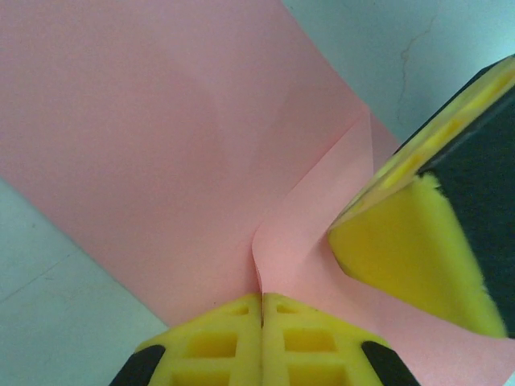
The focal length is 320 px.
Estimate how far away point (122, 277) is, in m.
0.08
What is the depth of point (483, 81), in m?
0.08
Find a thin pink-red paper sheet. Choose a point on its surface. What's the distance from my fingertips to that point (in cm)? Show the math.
Where the fingertips would meet: pixel (263, 310), depth: about 9.4 cm
Thin pink-red paper sheet: pixel (185, 134), depth: about 9.3 cm
Forward = object depth - fingertip depth = 9.3 - 9.4 = -0.1 cm
Right of the fingertips: about -2.3 cm
Down from the fingertips: about -5.2 cm
Straight-line distance = sqrt(forward^2 + right^2 + down^2) = sqrt((-0.1)^2 + (-2.3)^2 + (-5.2)^2) = 5.7 cm
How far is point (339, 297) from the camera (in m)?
0.11
